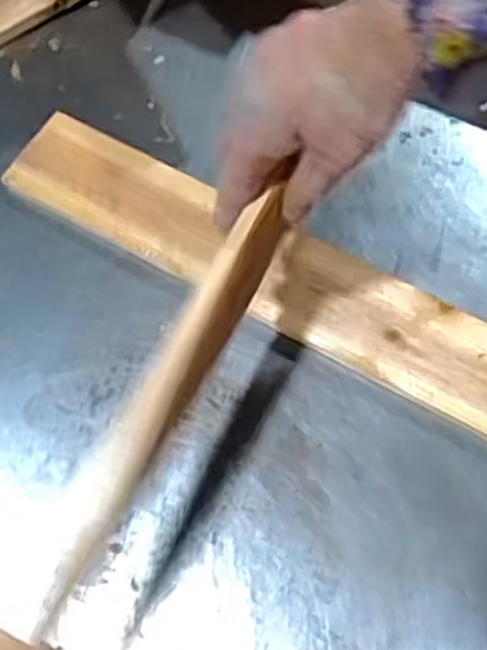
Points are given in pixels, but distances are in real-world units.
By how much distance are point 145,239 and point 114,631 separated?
0.29 m

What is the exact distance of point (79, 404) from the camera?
0.60m

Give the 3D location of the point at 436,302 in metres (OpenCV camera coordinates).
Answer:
(0.148, -0.017, 0.604)

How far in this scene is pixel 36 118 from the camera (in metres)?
0.69

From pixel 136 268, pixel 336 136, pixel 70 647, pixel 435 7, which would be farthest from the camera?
pixel 136 268

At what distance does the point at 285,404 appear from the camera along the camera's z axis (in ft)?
1.95

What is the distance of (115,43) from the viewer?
722 mm

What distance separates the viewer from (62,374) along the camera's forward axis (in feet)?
2.00

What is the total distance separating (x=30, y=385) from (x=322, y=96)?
331 millimetres

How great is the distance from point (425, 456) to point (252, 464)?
0.13 metres

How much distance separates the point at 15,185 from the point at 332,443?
1.094ft

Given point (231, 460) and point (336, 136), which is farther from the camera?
point (231, 460)

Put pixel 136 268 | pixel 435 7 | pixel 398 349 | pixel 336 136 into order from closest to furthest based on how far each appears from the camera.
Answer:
1. pixel 435 7
2. pixel 336 136
3. pixel 398 349
4. pixel 136 268

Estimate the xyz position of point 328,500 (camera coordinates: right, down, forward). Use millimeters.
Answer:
(61, 125, 568)

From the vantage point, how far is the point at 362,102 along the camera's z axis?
1.322 ft

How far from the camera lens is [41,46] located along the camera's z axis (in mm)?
713

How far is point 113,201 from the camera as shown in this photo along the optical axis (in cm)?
64.3

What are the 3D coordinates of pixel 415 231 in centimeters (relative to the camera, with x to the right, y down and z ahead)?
(14.2, -7.7, 64.7)

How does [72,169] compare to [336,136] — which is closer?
[336,136]

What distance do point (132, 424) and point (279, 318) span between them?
0.14m

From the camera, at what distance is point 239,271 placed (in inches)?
18.35

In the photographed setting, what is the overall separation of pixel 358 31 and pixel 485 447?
0.32 m

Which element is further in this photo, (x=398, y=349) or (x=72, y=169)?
(x=72, y=169)
